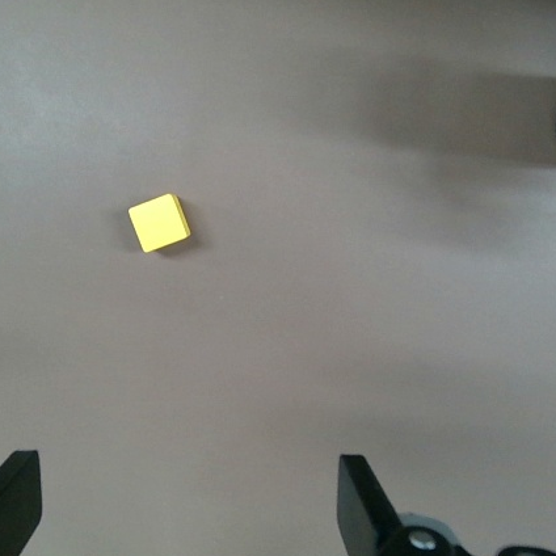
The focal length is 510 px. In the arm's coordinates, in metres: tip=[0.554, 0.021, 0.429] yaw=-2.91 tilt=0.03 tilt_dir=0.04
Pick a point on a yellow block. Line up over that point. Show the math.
Yellow block: pixel (158, 222)
Where the gripper would land: (224, 293)
Gap right in the image ~ -0.068 m
Gap up in the image ~ 0.083 m
Image right, in the arm's axes = (cos(yaw), sin(yaw)) = (cos(-2.91), sin(-2.91)) = (-0.973, -0.230)
Image up, in the arm's axes = (-sin(yaw), cos(yaw)) = (0.230, -0.973)
Move = gap right * image right + gap up * image up = -0.068 * (-0.973, -0.230) + 0.083 * (0.230, -0.973) = (0.085, -0.065) m
New position = tip + move = (0.554, 0.021) + (0.085, -0.065) = (0.639, -0.044) m
Distance to move = sqrt(0.085**2 + (-0.065)**2) = 0.107 m
Lined up before the move (within 0.02 m)? 0.107 >= 0.02, so no
